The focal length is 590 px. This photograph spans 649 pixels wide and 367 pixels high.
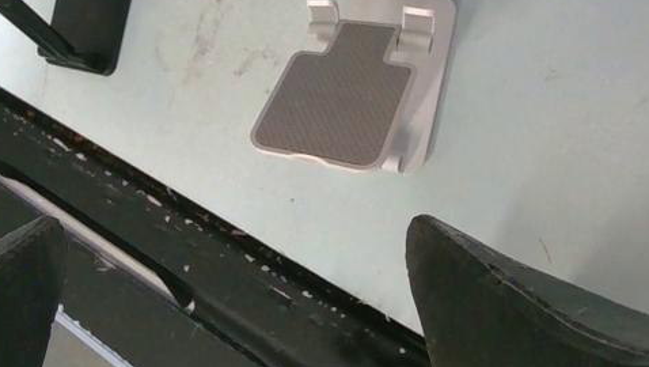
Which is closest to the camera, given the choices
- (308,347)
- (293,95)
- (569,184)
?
(293,95)

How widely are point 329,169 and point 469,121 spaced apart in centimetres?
9.0

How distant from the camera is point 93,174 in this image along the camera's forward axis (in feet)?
1.448

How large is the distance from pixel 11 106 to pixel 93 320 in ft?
0.658

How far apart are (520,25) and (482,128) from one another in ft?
0.207

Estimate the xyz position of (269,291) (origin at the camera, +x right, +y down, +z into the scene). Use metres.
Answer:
(-0.039, 0.072, 0.396)

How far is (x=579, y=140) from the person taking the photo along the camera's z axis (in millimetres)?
345

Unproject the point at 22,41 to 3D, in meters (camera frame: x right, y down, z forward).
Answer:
(-0.261, -0.123, 0.467)

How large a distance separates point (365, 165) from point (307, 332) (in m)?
0.170

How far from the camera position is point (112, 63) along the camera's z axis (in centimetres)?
43.1

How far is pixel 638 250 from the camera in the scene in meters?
0.337

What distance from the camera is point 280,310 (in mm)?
393

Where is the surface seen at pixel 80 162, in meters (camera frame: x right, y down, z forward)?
(-0.195, -0.017, 0.445)

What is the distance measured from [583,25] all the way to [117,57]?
0.317 meters

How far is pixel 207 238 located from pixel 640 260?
25.9cm

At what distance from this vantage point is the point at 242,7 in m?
0.405

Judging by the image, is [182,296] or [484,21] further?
[182,296]

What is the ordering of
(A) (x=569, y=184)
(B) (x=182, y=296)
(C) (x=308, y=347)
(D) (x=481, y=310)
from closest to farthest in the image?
(D) (x=481, y=310)
(A) (x=569, y=184)
(C) (x=308, y=347)
(B) (x=182, y=296)

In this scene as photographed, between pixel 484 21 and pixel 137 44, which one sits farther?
pixel 137 44

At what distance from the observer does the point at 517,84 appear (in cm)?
35.4

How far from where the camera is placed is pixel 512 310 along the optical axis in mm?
97

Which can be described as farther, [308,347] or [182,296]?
[182,296]

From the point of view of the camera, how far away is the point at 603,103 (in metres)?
0.342
